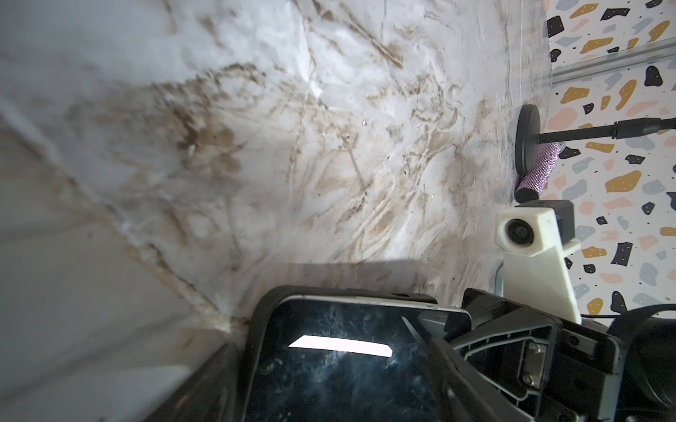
How far am I from the case near (x=254, y=339), measured at the fingertips (cm)? Round it.

3cm

